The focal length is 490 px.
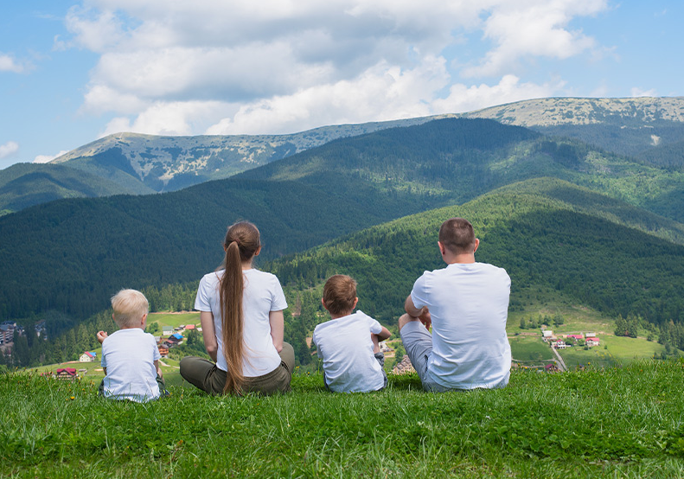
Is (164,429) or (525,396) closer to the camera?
(164,429)

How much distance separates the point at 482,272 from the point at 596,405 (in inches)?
76.8

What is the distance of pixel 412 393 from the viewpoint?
6.43 meters

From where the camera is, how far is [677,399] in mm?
6084

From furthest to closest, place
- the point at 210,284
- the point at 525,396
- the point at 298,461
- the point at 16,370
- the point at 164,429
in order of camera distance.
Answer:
the point at 16,370 > the point at 210,284 > the point at 525,396 > the point at 164,429 > the point at 298,461

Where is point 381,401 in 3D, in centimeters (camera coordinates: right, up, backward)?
(45, -185, -560)

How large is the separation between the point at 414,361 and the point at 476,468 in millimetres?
3636

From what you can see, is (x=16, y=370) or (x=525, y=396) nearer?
(x=525, y=396)

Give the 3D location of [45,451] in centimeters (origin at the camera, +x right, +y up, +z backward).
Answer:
(-240, -172, -397)

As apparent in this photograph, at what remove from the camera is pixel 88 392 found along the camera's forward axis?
753 cm

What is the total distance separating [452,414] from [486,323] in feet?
5.90

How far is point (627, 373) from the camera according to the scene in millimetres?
8646

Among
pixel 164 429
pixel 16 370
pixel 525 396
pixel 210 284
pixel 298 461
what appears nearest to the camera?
pixel 298 461

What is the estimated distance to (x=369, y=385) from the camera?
7.16 metres

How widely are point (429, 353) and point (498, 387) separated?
104cm

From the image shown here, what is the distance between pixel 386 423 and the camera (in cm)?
453

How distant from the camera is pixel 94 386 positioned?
27.4ft

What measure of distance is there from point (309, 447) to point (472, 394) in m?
2.70

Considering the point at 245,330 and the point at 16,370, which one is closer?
the point at 245,330

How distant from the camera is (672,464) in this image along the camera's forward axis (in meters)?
3.68

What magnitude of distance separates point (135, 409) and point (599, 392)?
19.9 feet

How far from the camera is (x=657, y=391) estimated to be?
22.9 feet

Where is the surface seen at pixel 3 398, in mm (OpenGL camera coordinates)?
(-4568, -2145, -6611)
